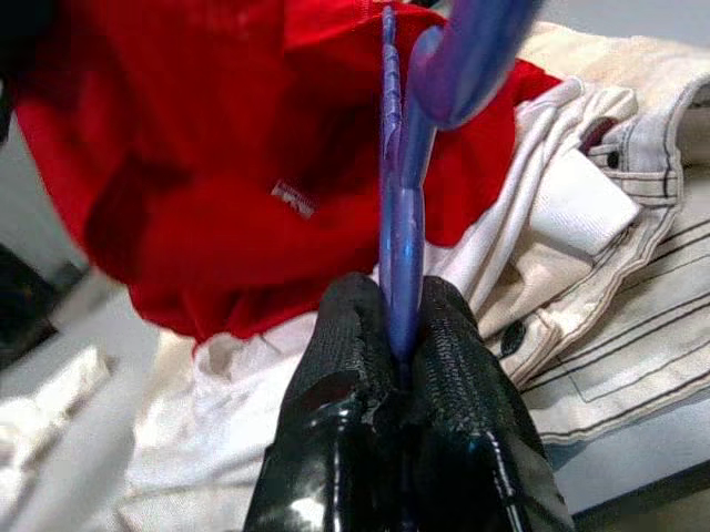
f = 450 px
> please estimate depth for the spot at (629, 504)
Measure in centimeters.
14.3
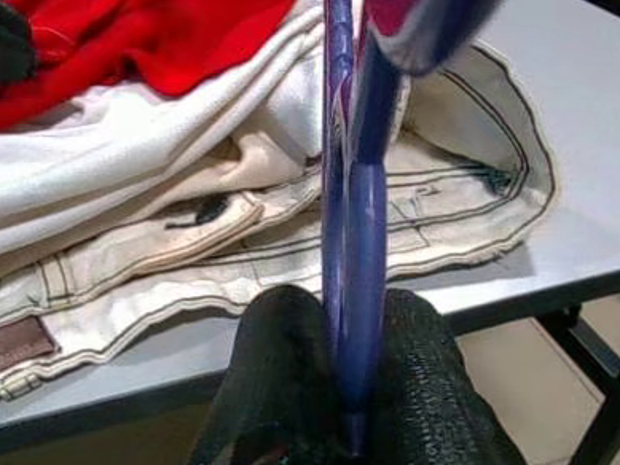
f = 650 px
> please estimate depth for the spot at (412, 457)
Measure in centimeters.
6.0
